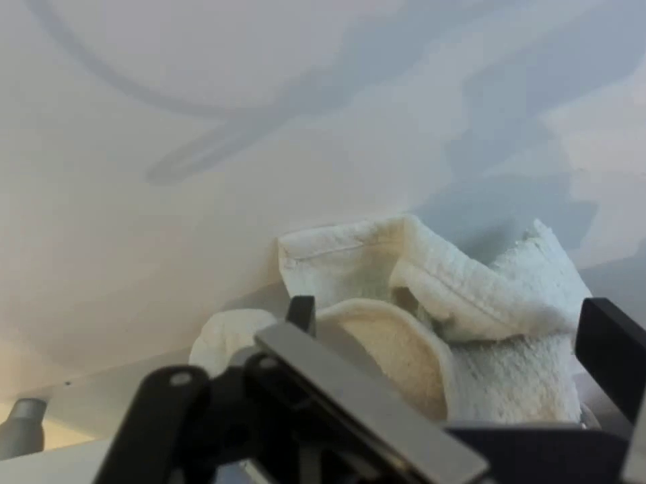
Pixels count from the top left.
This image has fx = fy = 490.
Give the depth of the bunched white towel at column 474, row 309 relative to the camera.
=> 19.4 centimetres
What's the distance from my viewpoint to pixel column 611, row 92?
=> 17.6 centimetres
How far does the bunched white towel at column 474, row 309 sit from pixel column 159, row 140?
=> 14.2 centimetres
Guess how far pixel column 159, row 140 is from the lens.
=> 20.0 centimetres
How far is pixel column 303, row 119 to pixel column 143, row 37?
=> 6.0 centimetres
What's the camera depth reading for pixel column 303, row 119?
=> 19.0 centimetres
